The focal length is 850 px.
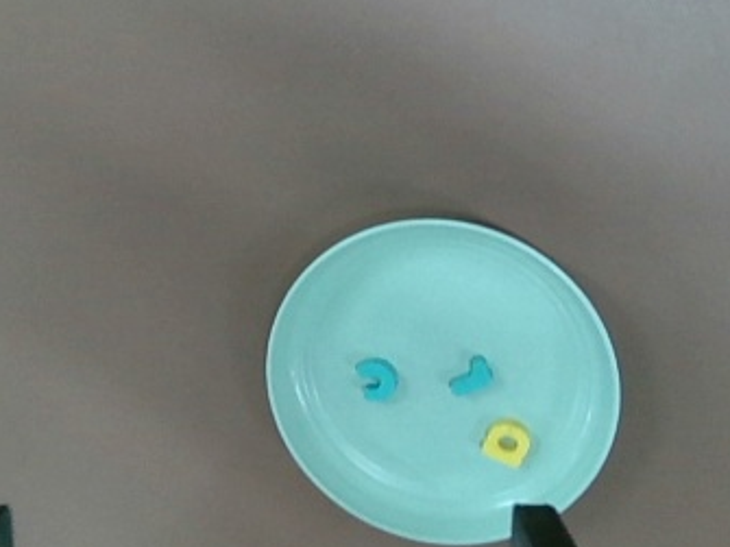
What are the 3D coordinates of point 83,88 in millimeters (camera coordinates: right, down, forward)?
(-169, -111, 492)

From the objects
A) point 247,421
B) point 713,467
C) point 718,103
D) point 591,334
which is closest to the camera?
point 718,103

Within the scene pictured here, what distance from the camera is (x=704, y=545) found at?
50.6cm

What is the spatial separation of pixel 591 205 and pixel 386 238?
11.1 cm

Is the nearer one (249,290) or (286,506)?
(249,290)

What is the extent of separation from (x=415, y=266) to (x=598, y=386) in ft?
0.390

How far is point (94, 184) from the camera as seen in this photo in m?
0.511

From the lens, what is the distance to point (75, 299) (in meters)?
0.539

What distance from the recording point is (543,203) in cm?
46.2

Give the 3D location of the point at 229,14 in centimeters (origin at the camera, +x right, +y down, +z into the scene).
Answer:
(-7.6, -14.6, 46.1)

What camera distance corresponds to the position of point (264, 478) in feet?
1.809

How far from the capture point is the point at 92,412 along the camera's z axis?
1.846 feet

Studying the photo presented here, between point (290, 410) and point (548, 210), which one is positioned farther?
point (290, 410)

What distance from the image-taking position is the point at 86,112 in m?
0.496

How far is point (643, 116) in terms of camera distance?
17.24 inches

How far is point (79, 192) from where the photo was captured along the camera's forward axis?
1.688ft

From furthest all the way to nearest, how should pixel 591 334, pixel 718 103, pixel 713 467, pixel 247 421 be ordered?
pixel 247 421 > pixel 713 467 > pixel 591 334 > pixel 718 103

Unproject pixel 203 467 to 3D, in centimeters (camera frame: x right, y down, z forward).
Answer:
(-10.6, 12.6, 55.8)

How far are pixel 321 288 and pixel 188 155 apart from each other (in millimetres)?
111

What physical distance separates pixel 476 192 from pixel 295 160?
104 millimetres

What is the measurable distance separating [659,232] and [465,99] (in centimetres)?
12.4

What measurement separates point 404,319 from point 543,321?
0.078 metres
